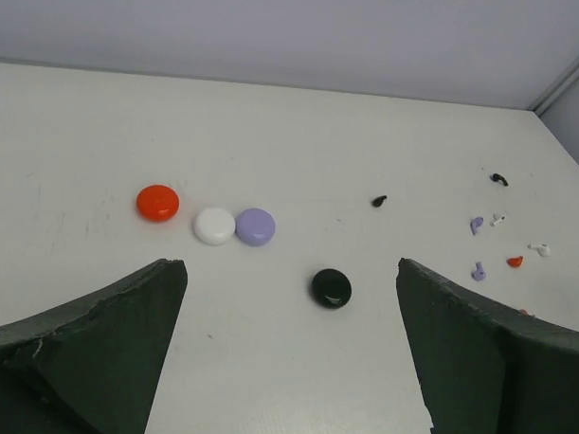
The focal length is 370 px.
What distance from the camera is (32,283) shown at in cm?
36.4

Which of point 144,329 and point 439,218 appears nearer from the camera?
point 144,329

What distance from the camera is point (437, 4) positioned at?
2.038ft

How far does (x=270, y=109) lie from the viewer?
2.025 ft

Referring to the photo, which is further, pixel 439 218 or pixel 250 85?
pixel 250 85

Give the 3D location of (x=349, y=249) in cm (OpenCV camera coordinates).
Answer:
(7.9, 4.3, 49.4)

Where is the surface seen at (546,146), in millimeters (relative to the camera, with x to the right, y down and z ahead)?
(552, -152, 797)

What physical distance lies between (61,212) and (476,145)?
27.88 inches

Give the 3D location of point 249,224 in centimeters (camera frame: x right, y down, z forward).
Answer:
(-4.9, 0.9, 45.4)

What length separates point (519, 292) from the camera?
0.532 metres

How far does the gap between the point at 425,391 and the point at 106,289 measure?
10.2 centimetres

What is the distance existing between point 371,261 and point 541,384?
43.8 cm

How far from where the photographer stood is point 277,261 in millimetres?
454

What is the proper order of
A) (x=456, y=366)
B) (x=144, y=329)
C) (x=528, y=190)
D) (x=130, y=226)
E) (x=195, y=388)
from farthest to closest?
1. (x=528, y=190)
2. (x=130, y=226)
3. (x=195, y=388)
4. (x=144, y=329)
5. (x=456, y=366)

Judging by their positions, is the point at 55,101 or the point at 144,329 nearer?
the point at 144,329

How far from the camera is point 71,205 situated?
0.424m

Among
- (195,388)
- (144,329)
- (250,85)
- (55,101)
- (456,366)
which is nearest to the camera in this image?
(456,366)

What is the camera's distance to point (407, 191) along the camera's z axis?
1.939ft

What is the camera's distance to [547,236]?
62.3 cm

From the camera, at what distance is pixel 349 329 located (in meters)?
0.428

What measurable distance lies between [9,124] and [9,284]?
0.228m

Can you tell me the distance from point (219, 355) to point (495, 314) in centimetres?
33.1

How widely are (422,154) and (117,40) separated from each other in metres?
0.527
